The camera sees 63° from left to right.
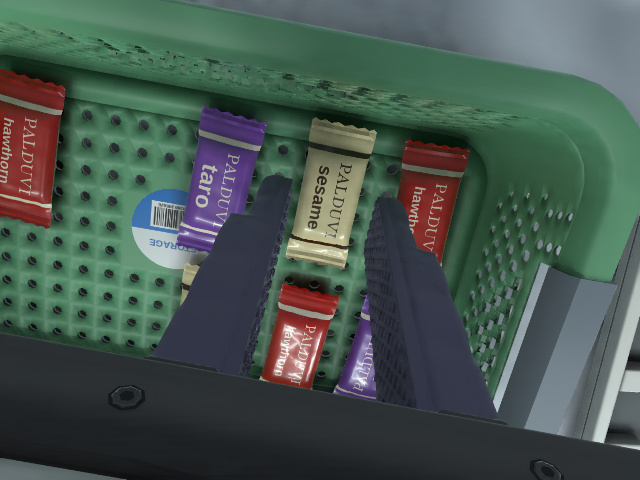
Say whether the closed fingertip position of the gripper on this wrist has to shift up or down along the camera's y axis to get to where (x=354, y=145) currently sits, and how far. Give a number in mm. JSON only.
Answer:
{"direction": "up", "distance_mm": 31}

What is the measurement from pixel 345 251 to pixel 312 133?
2.20 inches

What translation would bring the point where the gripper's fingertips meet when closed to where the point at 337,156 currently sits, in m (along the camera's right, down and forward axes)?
(0.004, -0.026, 0.015)

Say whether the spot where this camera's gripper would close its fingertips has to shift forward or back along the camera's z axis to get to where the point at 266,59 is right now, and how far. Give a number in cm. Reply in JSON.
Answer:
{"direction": "back", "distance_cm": 4.5}

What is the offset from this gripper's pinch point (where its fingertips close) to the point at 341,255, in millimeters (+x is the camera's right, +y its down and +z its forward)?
(6, 17, 35)

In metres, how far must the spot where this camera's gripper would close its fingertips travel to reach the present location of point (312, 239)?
0.031

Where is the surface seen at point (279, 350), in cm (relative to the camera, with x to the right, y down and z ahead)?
(-2.0, 5.4, 25.5)

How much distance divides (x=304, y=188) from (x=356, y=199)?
0.023 metres

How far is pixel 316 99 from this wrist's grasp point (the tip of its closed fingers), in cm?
4.8

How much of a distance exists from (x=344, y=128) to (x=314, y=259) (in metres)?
0.062

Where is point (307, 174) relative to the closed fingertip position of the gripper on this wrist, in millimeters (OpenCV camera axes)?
(-9, -18, 19)

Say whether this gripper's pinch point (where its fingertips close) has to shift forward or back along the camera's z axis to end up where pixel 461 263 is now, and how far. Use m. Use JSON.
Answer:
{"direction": "forward", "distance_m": 0.042}

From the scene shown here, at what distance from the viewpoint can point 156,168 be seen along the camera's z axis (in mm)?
238

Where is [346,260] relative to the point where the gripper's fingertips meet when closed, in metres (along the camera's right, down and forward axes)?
(0.009, 0.020, 0.043)

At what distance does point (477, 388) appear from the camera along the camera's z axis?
104 millimetres

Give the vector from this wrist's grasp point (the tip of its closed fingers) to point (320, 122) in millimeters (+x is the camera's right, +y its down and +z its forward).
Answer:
(-3, -40, 15)

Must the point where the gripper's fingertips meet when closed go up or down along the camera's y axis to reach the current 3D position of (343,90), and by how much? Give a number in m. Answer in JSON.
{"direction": "up", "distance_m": 0.043}

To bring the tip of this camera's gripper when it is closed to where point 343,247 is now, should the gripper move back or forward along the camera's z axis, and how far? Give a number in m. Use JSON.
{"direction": "forward", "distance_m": 0.032}

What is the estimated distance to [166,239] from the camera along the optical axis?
0.249 metres

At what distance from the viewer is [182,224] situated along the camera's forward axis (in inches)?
9.41
